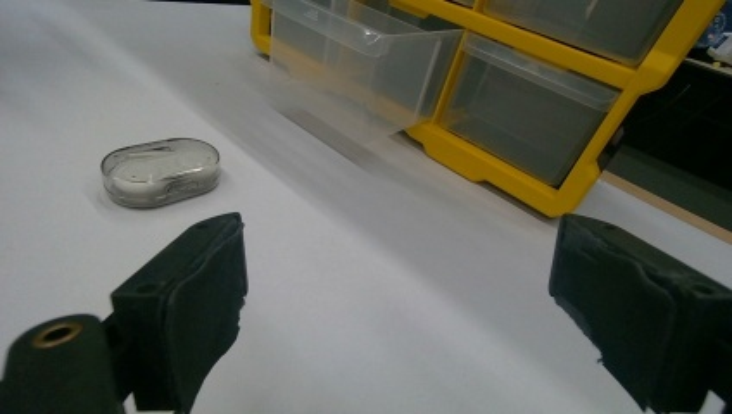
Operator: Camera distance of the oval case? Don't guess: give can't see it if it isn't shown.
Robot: about 0.212 m
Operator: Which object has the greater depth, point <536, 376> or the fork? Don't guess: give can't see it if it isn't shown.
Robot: can't see it
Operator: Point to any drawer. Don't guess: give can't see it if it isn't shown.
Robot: <363, 66>
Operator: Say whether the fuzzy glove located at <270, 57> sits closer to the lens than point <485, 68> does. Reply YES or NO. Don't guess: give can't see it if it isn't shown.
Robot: can't see it
